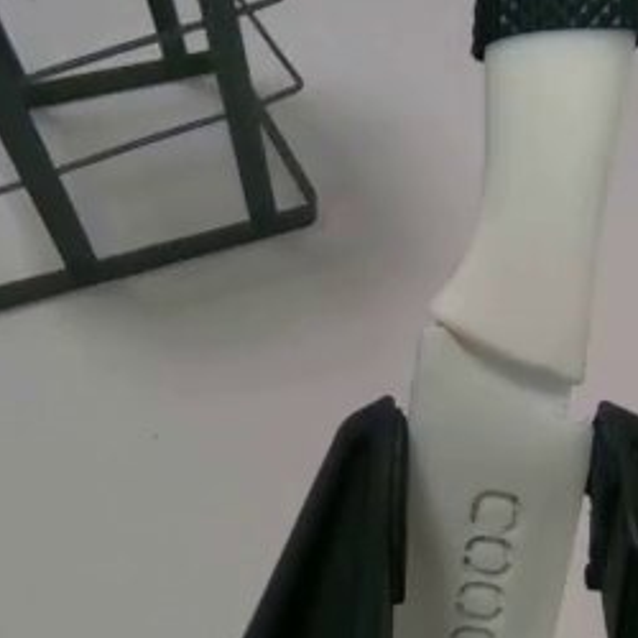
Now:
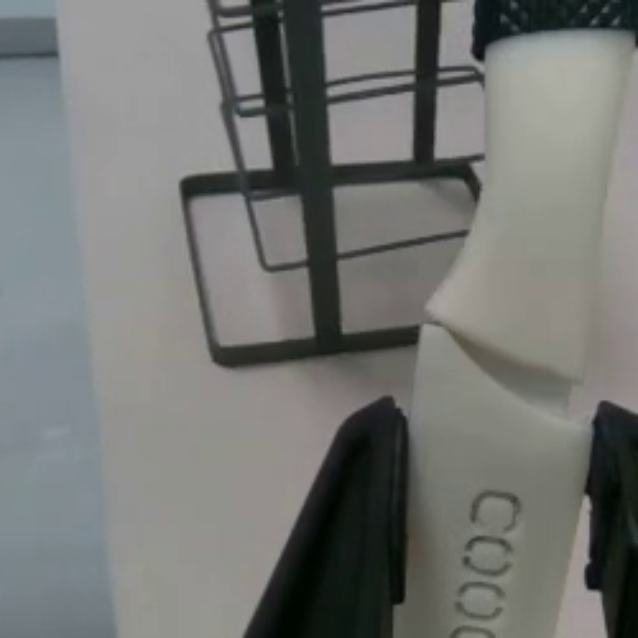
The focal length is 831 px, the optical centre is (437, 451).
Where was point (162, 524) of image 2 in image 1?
out of view
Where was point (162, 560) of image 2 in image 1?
out of view
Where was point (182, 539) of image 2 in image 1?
out of view
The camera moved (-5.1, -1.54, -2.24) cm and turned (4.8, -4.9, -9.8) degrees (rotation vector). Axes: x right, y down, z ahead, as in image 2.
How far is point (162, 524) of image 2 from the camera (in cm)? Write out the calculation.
Same point in image 1: out of view, so can't triangulate
Depth ≈ 31.4 cm
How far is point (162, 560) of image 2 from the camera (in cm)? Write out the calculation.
Same point in image 1: out of view, so can't triangulate
Depth ≈ 30.5 cm
